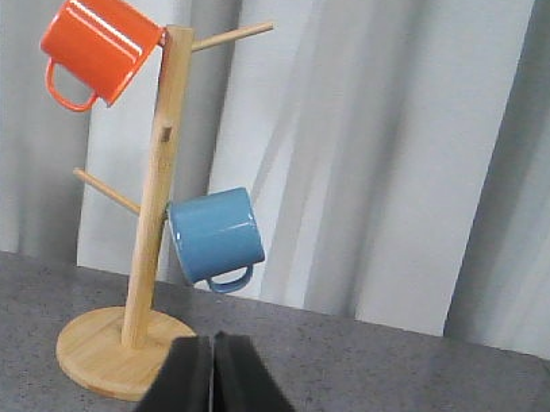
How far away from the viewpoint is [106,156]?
0.690m

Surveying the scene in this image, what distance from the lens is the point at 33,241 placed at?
0.742m

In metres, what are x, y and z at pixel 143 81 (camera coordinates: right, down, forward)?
(-0.129, -0.122, 0.648)

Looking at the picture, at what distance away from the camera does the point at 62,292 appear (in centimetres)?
66.0

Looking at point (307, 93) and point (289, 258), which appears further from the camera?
point (289, 258)

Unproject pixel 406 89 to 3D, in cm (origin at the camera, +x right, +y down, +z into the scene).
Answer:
(12.7, -11.3, 67.1)

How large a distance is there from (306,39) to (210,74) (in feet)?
0.379

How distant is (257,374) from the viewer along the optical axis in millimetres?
95

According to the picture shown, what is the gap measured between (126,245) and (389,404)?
0.317 meters

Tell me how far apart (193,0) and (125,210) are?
228 millimetres

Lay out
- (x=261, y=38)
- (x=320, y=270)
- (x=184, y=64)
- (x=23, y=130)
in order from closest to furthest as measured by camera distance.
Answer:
(x=184, y=64) < (x=261, y=38) < (x=23, y=130) < (x=320, y=270)

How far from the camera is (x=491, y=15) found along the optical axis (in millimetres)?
623

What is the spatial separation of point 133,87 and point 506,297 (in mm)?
448

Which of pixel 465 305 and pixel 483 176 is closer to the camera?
pixel 483 176

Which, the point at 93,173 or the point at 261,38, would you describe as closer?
the point at 261,38

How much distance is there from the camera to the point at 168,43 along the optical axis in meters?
0.491

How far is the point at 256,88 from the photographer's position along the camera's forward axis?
652 millimetres

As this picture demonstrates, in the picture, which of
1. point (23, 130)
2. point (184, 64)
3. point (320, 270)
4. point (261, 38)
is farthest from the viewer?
point (320, 270)

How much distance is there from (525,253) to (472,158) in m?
0.124

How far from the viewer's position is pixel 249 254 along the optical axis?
54.6 centimetres

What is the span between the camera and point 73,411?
19.70 inches

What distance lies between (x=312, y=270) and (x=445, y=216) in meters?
0.147

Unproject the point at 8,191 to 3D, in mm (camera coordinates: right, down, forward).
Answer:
(-289, -16, 702)
